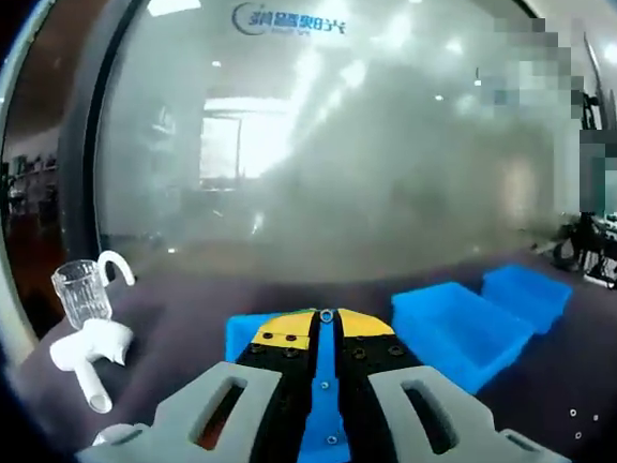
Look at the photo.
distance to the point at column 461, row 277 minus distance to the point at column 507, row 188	-8.4 cm.
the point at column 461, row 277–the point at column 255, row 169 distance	48.7 cm.
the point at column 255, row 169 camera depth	38.1 cm.
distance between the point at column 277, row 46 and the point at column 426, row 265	58.5 cm.
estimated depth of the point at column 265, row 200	39.9 cm.
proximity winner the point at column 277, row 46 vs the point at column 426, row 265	The point at column 277, row 46.
